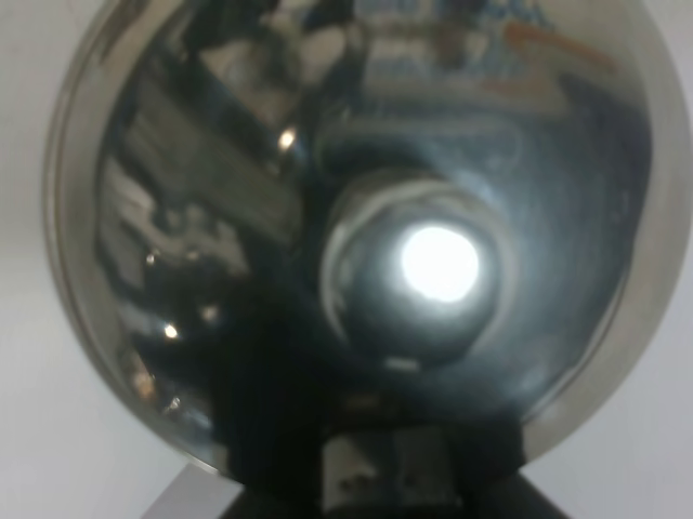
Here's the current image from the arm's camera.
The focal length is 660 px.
| viewer distance to the spot at pixel (1, 340) | 9.3 inches |
